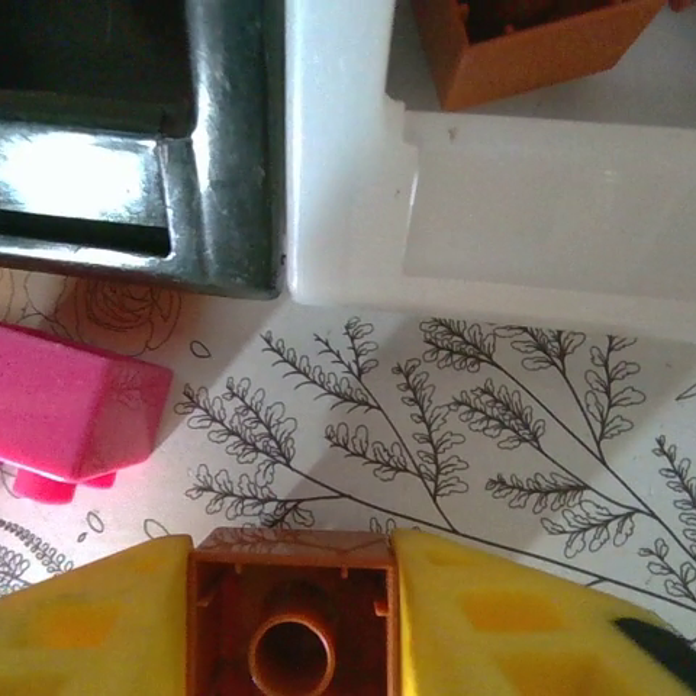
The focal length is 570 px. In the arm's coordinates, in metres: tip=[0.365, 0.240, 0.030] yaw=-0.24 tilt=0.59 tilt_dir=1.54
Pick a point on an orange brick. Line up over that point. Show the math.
Orange brick: at (295, 580)
Spot straight below the gripper: (289, 563)
Gap right in the picture ≈ 0.000 m
Gap up in the picture ≈ -0.002 m
Picture right, in the arm's axes = (cos(yaw), sin(yaw)) = (cos(-0.24), sin(-0.24)) = (0.971, -0.238)
Picture up, in the arm's axes = (-sin(yaw), cos(yaw)) = (0.238, 0.971)
Move = gap right × picture right + gap up × picture up = 0.000 × (0.971, -0.238) + (-0.002) × (0.238, 0.971) = (0.000, -0.002) m
Target = tip + move = (0.365, 0.240) + (0.000, -0.002) = (0.365, 0.238) m
Distance to move = √(0.000² + (-0.002)²) = 0.002 m
Lined up before the move (within 0.02 m)? 0.002 < 0.02, so yes
